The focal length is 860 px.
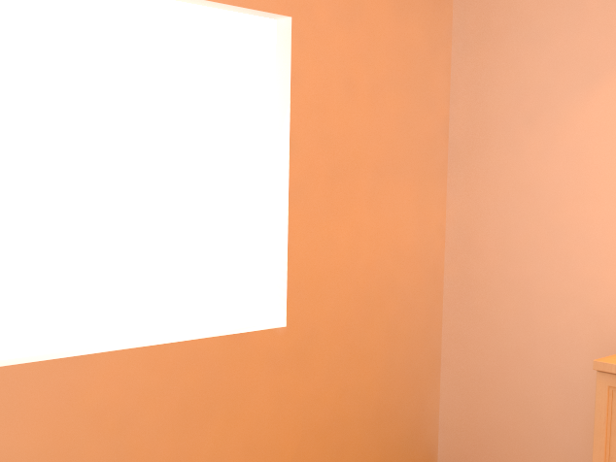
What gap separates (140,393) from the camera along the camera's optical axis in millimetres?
3323

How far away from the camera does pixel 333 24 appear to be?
155 inches

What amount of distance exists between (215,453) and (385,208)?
4.79ft

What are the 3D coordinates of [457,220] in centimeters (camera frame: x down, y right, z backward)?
(-5, 79, -455)

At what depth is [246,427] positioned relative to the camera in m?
3.71

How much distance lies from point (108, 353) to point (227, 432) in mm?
709

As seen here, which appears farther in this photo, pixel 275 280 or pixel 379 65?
pixel 379 65

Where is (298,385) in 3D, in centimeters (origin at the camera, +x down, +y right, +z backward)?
(71, -4, -392)

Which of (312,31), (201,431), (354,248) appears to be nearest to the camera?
(201,431)

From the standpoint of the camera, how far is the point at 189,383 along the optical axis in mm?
3486

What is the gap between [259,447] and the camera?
377 centimetres

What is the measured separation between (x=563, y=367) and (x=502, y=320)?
388mm

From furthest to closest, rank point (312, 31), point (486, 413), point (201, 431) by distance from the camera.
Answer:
point (486, 413)
point (312, 31)
point (201, 431)

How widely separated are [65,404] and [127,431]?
0.30 metres

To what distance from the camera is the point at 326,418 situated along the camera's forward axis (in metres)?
4.05

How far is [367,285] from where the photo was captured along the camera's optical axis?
4200mm

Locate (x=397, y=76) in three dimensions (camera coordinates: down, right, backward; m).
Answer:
(-0.76, 0.44, -4.27)

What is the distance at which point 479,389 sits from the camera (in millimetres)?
4474

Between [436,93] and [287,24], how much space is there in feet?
3.45

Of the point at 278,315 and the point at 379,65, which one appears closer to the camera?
the point at 278,315

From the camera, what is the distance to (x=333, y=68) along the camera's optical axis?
3952 mm

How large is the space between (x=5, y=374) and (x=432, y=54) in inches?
104

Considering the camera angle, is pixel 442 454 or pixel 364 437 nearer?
pixel 364 437
